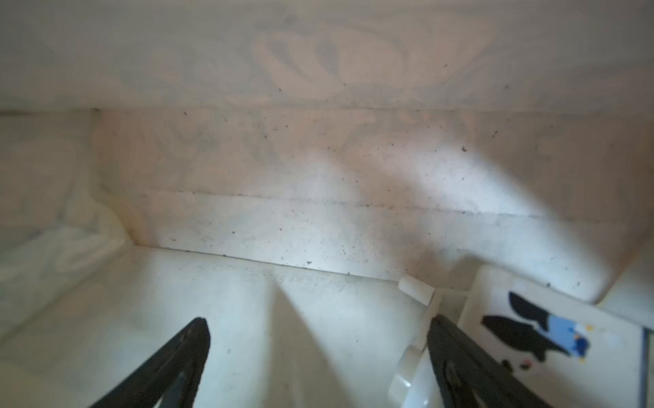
### Which object, the point at <526, 392> or the point at <470, 336>, has more distance to the camera?
the point at <470, 336>

### Would you say the point at <444, 380> or the point at <213, 346> is farther from the camera?
the point at <213, 346>

### What's the depth to the point at <487, 346>?
about 14.8cm

